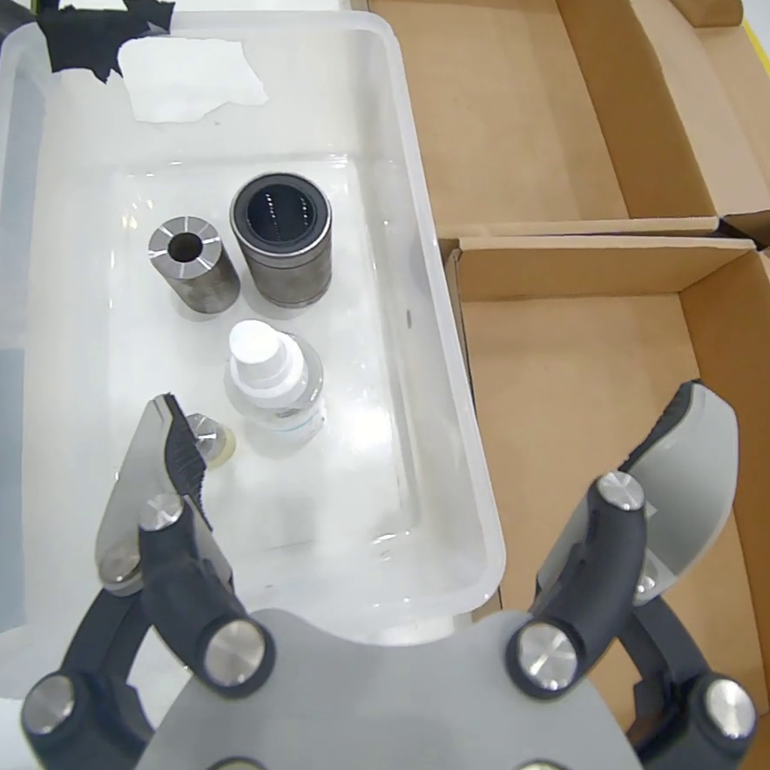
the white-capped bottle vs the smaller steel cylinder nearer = the white-capped bottle
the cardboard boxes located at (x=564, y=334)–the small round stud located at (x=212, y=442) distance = 9 inches
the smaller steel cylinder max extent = 2 inches
